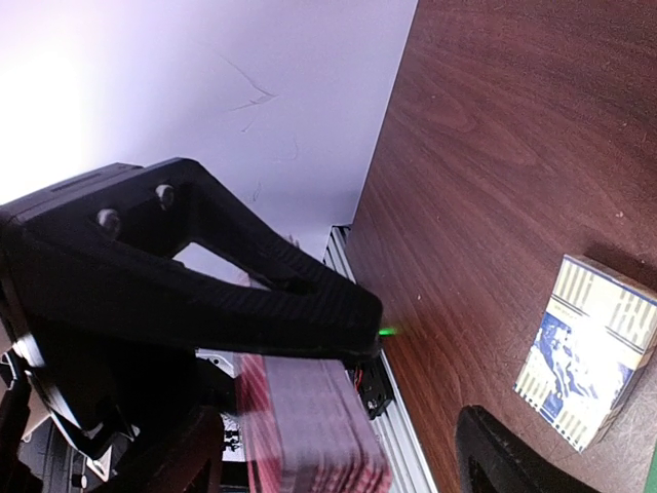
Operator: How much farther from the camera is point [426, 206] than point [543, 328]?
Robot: 6.4 inches.
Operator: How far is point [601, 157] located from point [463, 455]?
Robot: 6.8 inches.
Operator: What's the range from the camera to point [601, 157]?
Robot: 6.0 inches.
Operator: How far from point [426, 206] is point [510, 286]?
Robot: 5.2 inches.
